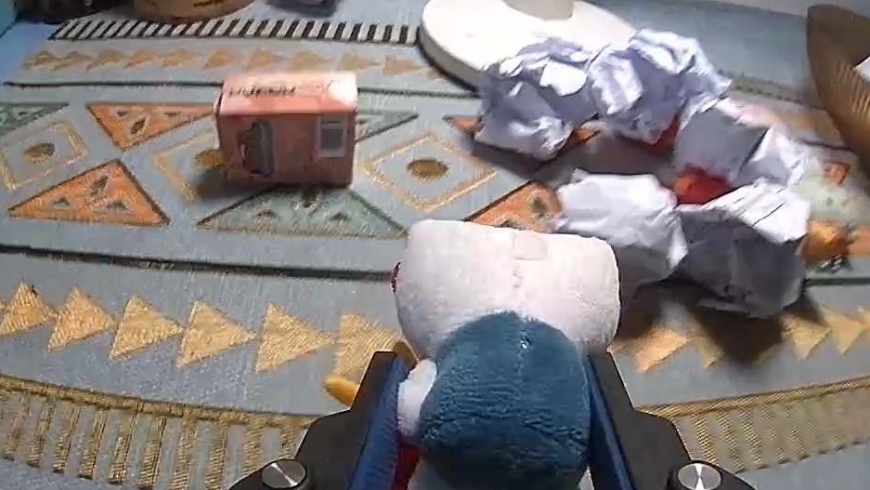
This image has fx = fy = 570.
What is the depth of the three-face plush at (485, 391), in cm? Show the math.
Real span ≈ 3.6 cm
Opposite edges: (403, 382), (590, 404)
Span in the image = √((590 - 403)² + (404 - 382)²) = 188 px
Distance = focal length × real span / span in the image = 570 × 3.6 / 188 = 10.9 cm
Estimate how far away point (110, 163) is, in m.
0.23
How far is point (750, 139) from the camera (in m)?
0.20
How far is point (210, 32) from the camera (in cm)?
32.5
